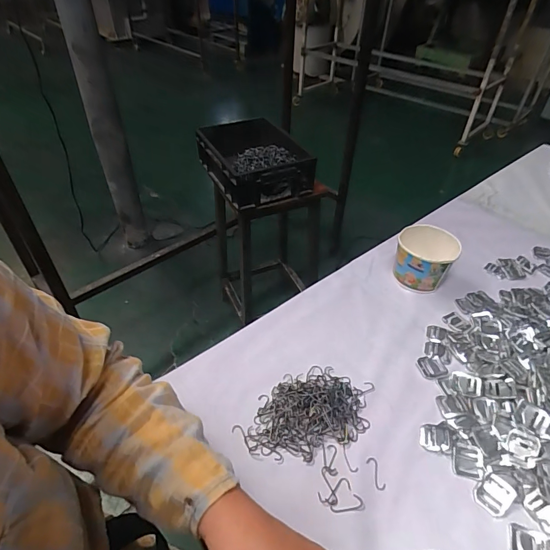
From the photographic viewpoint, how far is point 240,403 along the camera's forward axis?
464 mm

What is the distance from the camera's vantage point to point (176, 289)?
1.619 m

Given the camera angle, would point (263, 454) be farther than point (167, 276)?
No

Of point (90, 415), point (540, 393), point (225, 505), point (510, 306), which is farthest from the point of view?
point (510, 306)

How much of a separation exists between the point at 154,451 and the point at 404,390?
0.322 metres

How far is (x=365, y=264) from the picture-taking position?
0.667m

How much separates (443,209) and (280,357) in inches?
19.76

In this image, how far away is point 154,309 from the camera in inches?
62.94

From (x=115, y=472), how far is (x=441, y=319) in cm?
46.8

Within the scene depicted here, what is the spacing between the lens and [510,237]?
71.9cm

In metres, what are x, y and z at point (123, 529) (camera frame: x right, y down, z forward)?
(-0.128, 0.214, 0.320)

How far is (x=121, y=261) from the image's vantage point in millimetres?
1876

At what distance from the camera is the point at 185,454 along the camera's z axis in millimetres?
278

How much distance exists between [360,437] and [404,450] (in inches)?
1.94

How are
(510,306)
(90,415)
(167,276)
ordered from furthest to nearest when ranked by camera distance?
(167,276) → (510,306) → (90,415)

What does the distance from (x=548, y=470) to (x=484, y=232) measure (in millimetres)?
452

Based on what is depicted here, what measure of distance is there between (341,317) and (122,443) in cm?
35.7

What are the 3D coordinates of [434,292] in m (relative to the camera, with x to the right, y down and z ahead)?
(0.254, 0.029, 0.608)

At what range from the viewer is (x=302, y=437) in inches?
16.98

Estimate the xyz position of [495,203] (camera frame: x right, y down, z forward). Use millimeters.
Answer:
(470, -152, 813)

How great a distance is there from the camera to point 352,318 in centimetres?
56.7

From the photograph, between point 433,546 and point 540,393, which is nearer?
point 433,546
